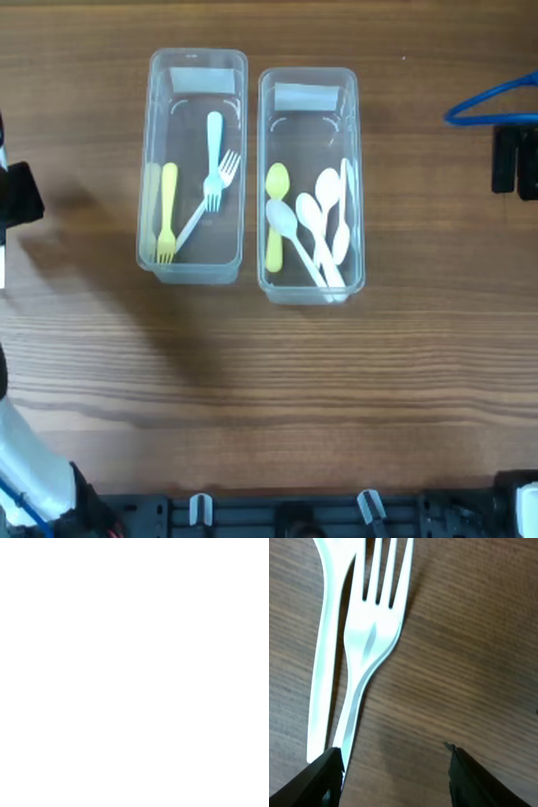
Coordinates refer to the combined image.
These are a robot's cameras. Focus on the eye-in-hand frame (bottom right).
Camera frame vertical offset sign from the gripper's centerline for the white plastic fork located at (373, 635)	Up.
the white plastic fork located at (373, 635) side relative to gripper (left/right)	Left.
